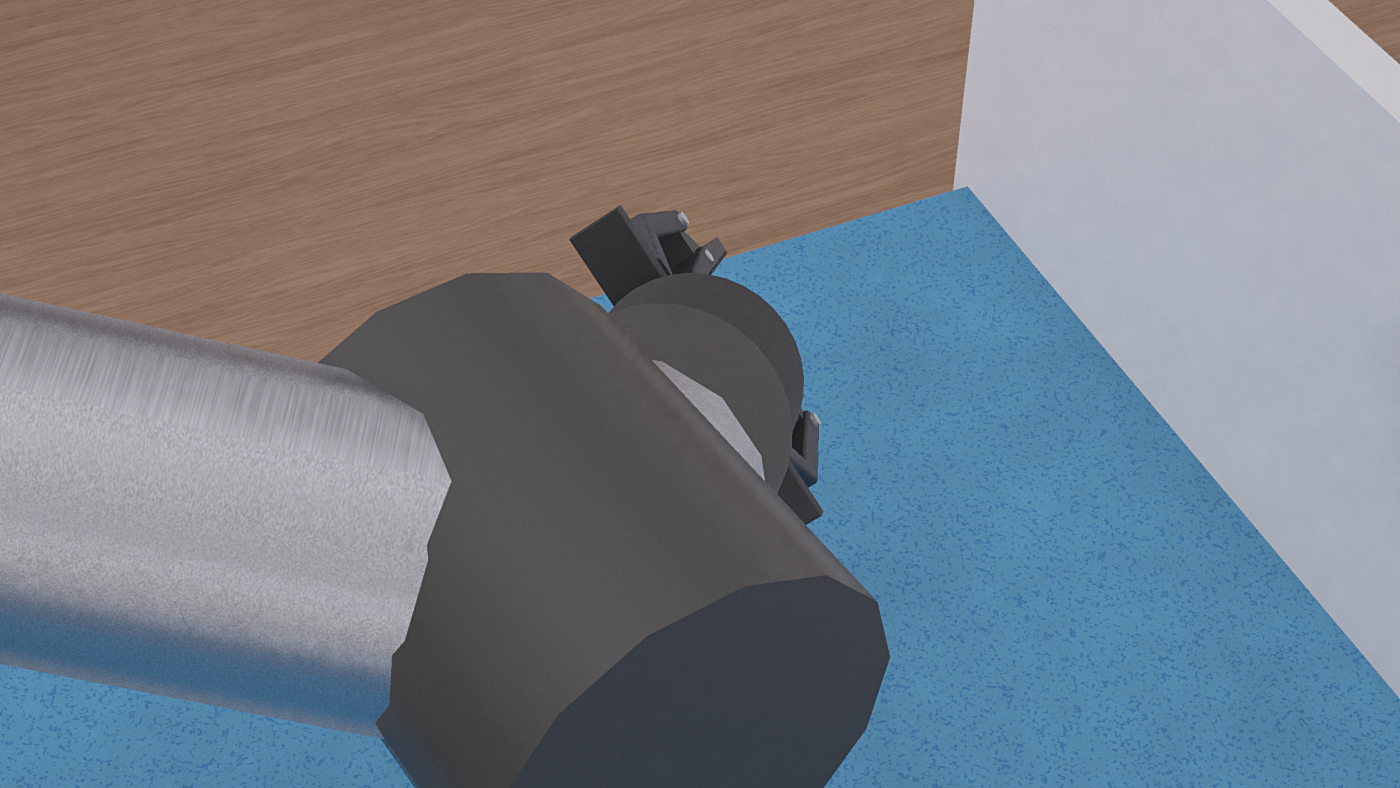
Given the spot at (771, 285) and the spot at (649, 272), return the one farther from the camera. The spot at (771, 285).
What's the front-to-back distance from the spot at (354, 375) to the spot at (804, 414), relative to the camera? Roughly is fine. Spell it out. Twenty-seven centimetres.
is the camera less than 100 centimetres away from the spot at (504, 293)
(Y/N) Y.
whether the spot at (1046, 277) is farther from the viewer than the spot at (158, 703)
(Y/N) Y.
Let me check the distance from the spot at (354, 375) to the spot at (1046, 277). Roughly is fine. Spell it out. Fifty-nine centimetres.
